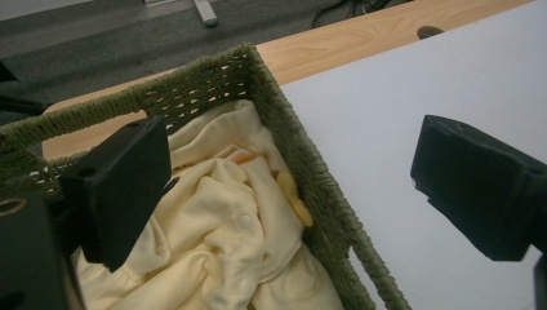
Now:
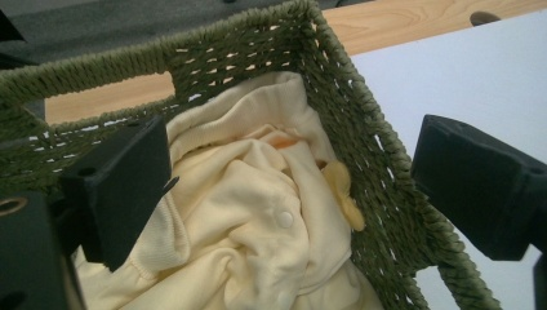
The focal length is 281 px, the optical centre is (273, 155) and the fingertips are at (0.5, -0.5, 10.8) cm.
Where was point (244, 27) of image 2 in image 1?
[200, 70]
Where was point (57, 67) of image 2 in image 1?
[52, 116]
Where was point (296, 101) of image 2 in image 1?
[250, 123]
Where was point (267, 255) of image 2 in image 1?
[231, 251]
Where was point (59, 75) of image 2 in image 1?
[55, 122]
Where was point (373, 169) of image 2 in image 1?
[307, 174]
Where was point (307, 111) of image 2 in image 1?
[261, 131]
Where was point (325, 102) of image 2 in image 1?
[272, 123]
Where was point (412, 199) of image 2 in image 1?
[329, 194]
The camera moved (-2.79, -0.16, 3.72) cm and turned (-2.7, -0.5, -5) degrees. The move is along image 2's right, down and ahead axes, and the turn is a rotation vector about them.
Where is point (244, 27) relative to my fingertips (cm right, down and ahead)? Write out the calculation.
Same point in image 1: (200, 70)
Lens distortion: small
Corrected for the turn = (200, 70) rotated by (2.7, 0.5, 5) degrees = (210, 49)
Shift in x = 210 − 244 = -34 px
Pixels from centre = 210 − 273 = -63 px
Depth = (focal length × move right − pixels from centre × move ahead) / shift = (281 × (-2.79) − (-63) × 3.72) / (-34) = (-783.99 − (-234.36)) / (-34) = -549.63 / (-34) = 16.2 cm
Right of the camera = (x − centre x) × depth / focal length = (244 − 273) × 16.2 / 281 = -1.7 cm
Down from the camera = (y − centre y) × depth / focal length = (27 − 155) × 16.2 / 281 = -7.4 cm
From the fingertips = (right, down, depth) − fingertips = (-1.7, -7.4, 16.2) − (0.5, -0.5, 10.8) = (-2.2, -6.9, 5.4) cm
Would the fingertips close on that exact spot? no
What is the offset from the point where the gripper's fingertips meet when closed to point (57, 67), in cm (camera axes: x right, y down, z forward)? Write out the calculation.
Same point in image 1: (52, 116)
Lens distortion: small
Corrected for the turn = (52, 116) rotated by (2.7, 0.5, 5) degrees = (59, 84)
Shift in y = 84 − 67 = 17 px
Pixels from centre = 84 − 155 = -71 px
Depth = (focal length × move down − pixels from centre × move ahead) / shift = (281 × (-0.16) − (-71) × 3.72) / 17 = (-44.96 − (-264.12)) / 17 = 219.16 / 17 = 12.9 cm
Right of the camera = (x − centre x) × depth / focal length = (57 − 273) × 12.9 / 281 = -9.9 cm
Down from the camera = (y − centre y) × depth / focal length = (67 − 155) × 12.9 / 281 = -4.0 cm
From the fingertips = (right, down, depth) − fingertips = (-9.9, -4.0, 12.9) − (0.5, -0.5, 10.8) = (-10.4, -3.5, 2.1) cm
Would the fingertips close on that exact spot? no
